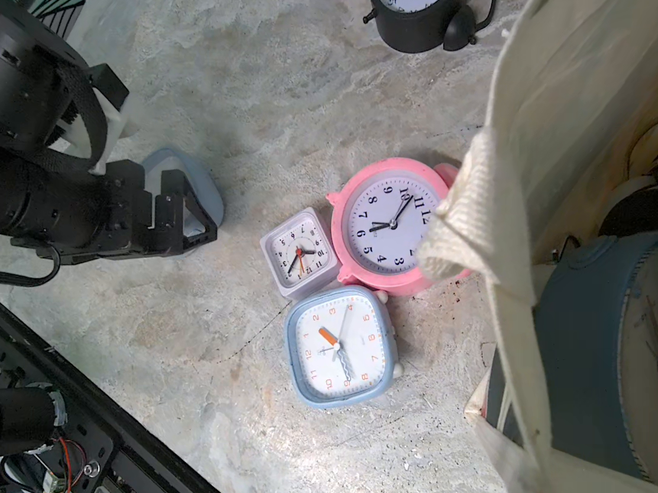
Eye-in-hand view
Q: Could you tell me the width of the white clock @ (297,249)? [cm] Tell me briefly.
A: Something like 6.4 cm.
